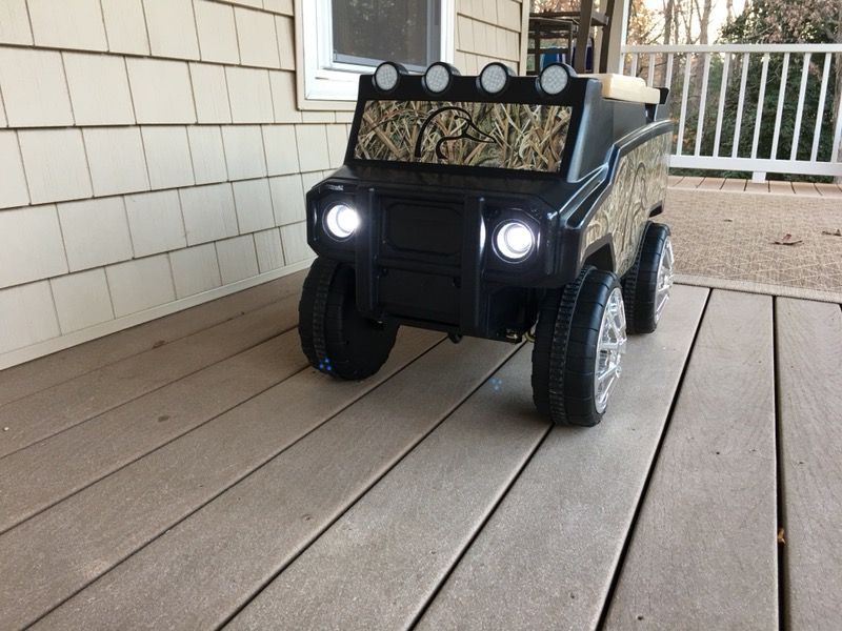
I want to know how far the toy truck cooler at x=495, y=223 is from the camera. Answer in meters. Answer in JSON.
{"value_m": 1.31}
The side panel at x=632, y=200 is how far from the camera? Answer in meters. Answer in JSON.
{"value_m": 1.56}
What's the extra depth of point x=286, y=3 beyond the black plastic body at x=464, y=211? Answer in meters. Answer in JSON.
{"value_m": 0.73}
Looking at this photo, is the black rubber tire at x=570, y=347 or point x=57, y=307 farther from where the picture was taken? Answer in JSON.
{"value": "point x=57, y=307"}
What is the depth value of the black front bumper at x=444, y=256? Answer in meters. Answer in JSON.
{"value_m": 1.35}
